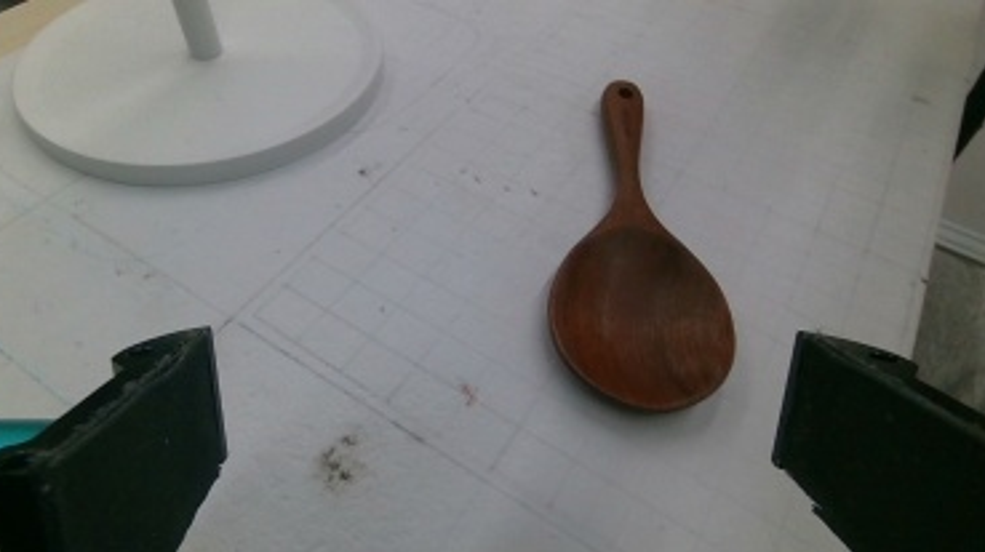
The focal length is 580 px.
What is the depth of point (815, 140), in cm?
32.9
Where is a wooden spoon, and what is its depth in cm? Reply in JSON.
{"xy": [641, 332], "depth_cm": 23.9}
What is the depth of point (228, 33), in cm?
35.5
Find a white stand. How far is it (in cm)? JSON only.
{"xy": [150, 113], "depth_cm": 30.7}
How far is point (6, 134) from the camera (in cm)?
31.0
